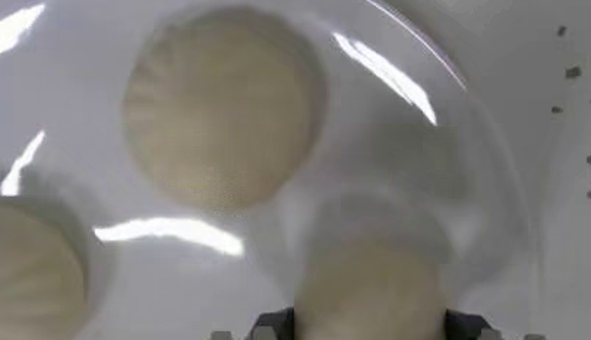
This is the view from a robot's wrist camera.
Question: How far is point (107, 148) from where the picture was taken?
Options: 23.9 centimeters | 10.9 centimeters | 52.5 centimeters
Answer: 23.9 centimeters

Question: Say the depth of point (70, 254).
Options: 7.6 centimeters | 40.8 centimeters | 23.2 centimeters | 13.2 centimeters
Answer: 23.2 centimeters

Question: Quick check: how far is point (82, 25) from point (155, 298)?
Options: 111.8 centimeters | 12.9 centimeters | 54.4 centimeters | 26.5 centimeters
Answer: 12.9 centimeters

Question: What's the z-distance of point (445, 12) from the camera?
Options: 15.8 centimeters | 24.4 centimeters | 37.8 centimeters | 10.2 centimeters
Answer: 24.4 centimeters

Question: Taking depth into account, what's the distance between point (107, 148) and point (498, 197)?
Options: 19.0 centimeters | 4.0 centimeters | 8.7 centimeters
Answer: 19.0 centimeters

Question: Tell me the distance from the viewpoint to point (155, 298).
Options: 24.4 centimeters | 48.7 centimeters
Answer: 24.4 centimeters

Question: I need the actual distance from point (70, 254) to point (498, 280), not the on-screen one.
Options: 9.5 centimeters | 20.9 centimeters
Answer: 20.9 centimeters

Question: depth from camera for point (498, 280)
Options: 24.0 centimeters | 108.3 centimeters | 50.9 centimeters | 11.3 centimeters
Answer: 24.0 centimeters

